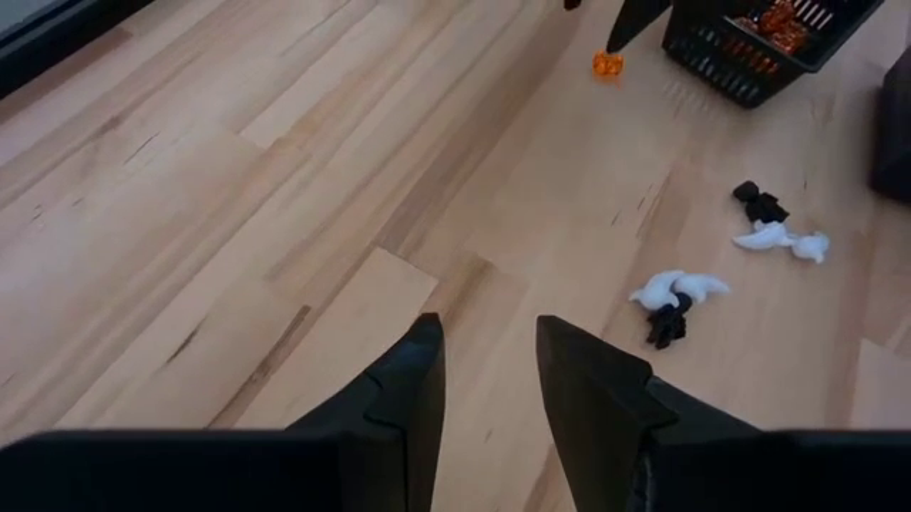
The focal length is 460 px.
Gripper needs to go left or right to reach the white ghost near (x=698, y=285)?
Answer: Right, that's it.
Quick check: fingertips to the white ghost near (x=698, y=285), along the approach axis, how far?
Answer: Approx. 5.9 in.
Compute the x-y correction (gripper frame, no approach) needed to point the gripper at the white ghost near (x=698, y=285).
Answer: It's 5.1 in to the right and 1.9 in down in the gripper's frame.
